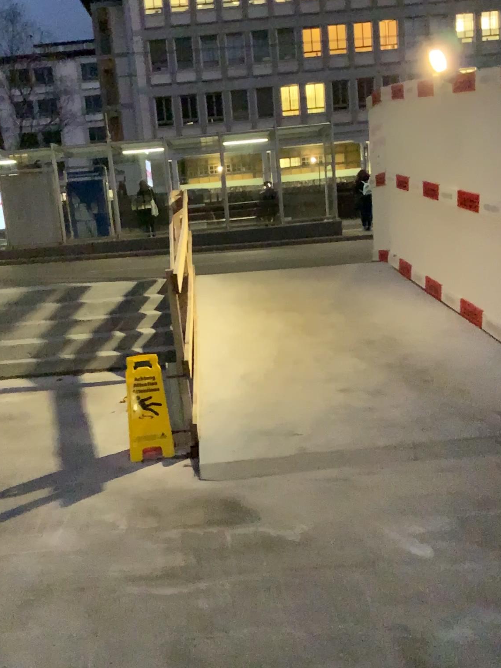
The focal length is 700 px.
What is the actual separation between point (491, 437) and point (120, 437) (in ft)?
7.72

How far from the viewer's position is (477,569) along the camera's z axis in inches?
108

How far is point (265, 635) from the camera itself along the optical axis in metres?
2.42

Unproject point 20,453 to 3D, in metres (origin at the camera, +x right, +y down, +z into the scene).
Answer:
(-1.50, 0.79, 4.54)

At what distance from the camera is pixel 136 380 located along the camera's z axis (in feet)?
14.7

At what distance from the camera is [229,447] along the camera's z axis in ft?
13.6

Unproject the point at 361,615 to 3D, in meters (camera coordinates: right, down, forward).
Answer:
(0.40, 1.01, 2.50)

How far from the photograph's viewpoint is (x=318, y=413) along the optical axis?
4.57m

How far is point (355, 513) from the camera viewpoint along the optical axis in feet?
10.9

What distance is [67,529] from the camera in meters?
3.33

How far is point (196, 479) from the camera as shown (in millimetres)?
3796

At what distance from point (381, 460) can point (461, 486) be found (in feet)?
1.65

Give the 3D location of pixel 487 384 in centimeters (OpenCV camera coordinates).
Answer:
(164, 35, 488)

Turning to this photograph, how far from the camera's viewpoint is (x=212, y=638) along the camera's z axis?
95.2 inches

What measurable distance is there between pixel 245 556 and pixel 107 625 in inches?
26.9
